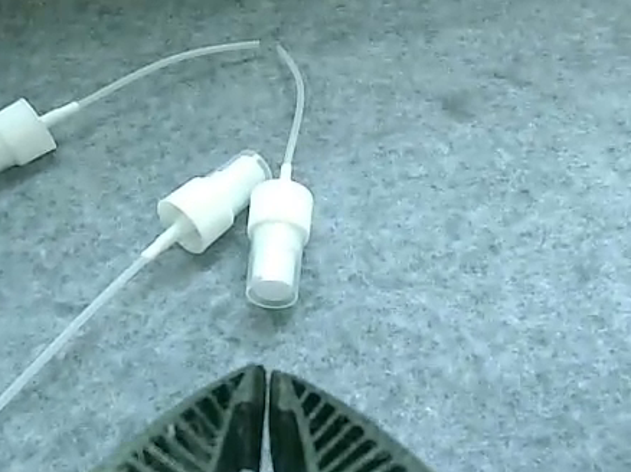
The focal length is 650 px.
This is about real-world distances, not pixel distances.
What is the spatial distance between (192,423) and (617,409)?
0.460 ft

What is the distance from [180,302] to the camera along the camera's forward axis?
8.69 inches

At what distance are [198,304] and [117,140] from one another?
95mm

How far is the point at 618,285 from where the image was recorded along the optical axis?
0.219m

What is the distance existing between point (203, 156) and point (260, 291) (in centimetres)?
8.1

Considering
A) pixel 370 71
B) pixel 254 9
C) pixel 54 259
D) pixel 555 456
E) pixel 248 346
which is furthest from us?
pixel 254 9

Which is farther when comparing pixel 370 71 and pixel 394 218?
pixel 370 71

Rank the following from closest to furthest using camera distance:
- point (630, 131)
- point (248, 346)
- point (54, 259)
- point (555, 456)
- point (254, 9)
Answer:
1. point (555, 456)
2. point (248, 346)
3. point (54, 259)
4. point (630, 131)
5. point (254, 9)

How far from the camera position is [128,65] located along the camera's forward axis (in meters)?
0.309

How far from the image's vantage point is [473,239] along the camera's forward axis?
0.235 meters

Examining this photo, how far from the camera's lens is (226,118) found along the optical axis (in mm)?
282

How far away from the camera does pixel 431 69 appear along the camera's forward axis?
0.299 meters

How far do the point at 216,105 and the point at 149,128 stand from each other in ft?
0.102

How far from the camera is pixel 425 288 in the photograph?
22.1 centimetres

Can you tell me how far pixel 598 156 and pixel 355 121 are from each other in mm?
99

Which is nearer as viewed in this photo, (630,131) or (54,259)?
(54,259)

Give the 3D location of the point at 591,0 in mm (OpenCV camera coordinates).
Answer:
(138, -118, 331)

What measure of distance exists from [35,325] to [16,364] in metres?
0.015

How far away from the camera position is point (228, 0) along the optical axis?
0.340 m

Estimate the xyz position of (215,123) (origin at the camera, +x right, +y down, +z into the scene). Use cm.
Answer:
(-4.3, -4.8, 28.0)

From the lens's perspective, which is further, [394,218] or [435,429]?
[394,218]

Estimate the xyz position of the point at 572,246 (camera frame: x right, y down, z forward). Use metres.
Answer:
(0.091, 0.004, 0.231)

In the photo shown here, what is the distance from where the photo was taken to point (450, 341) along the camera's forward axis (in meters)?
0.207
